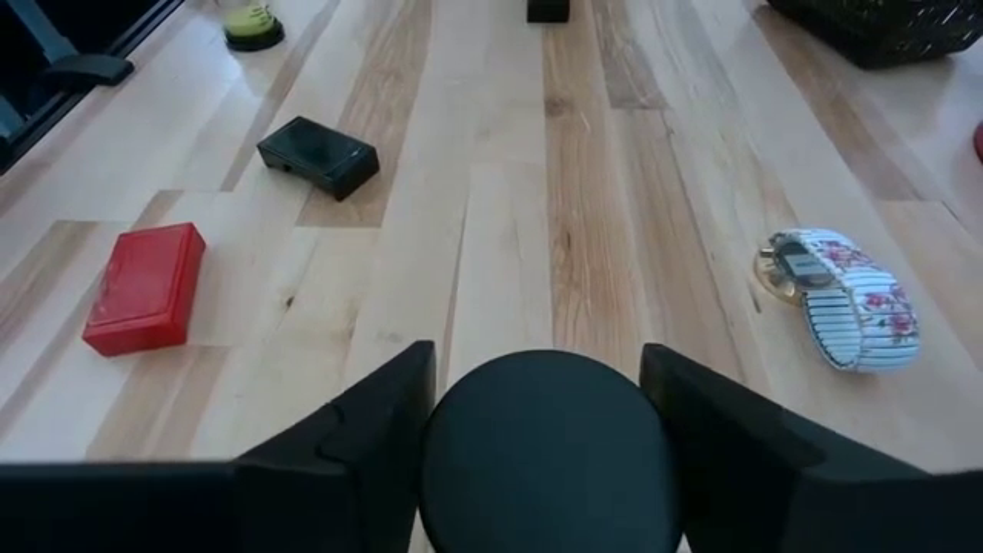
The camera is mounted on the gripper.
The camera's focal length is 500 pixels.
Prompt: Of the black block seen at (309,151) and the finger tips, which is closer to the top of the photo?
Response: The black block seen at (309,151) is closer to the top edge than the finger tips.

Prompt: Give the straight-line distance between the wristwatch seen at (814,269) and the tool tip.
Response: The fingertips are 17cm from the wristwatch seen at (814,269).

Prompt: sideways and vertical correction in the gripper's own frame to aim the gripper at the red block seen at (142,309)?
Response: The alignment correction needed for the red block seen at (142,309) in the end effector's frame is 16cm to the left and 3cm down.

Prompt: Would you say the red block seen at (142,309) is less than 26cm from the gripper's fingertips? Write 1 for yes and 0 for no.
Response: 1

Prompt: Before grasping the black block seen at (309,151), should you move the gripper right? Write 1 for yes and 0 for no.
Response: 0

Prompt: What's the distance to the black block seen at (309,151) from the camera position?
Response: Looks like 28cm.

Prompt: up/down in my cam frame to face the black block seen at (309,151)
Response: Nudge it up.

